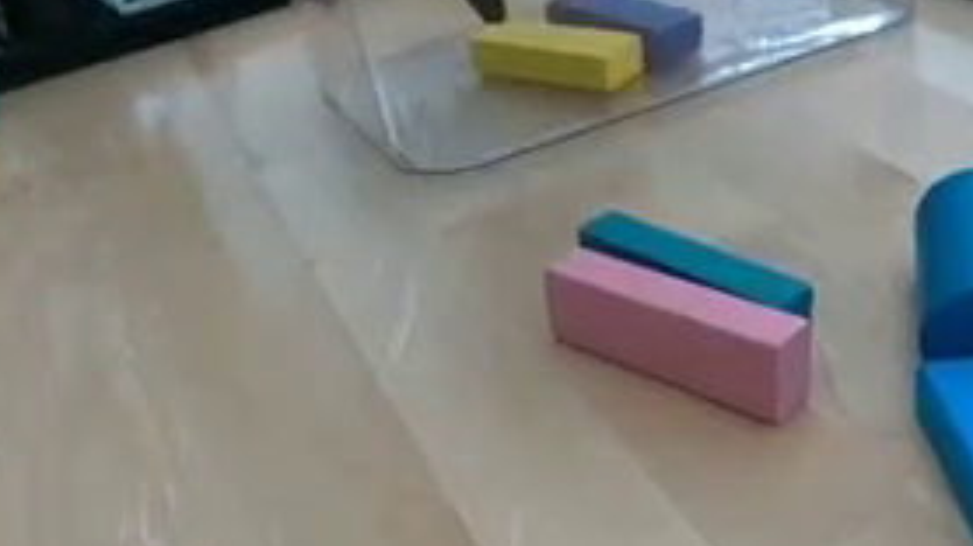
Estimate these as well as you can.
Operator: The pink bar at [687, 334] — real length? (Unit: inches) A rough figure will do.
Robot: 3 inches
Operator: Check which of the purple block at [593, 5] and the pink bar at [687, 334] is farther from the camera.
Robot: The purple block
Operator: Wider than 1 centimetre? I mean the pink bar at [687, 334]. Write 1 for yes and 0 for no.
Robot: 1
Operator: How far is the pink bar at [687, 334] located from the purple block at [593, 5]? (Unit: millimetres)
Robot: 195 millimetres
